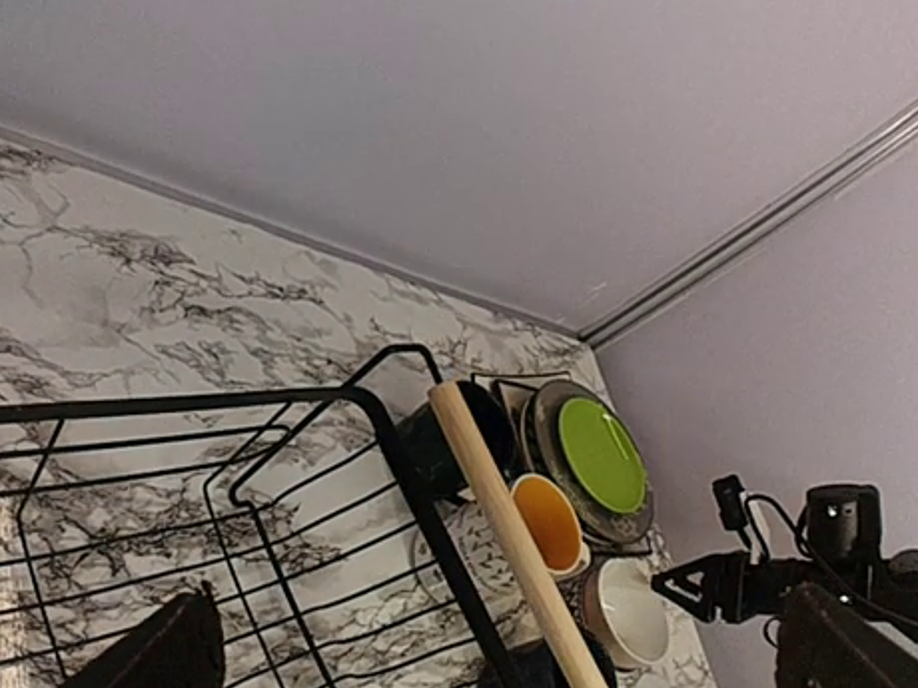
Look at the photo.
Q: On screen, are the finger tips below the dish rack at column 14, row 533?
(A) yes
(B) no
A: (A)
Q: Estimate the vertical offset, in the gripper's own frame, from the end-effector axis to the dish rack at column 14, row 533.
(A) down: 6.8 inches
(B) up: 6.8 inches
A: (A)
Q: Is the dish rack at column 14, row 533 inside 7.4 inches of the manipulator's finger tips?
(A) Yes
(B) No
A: (B)
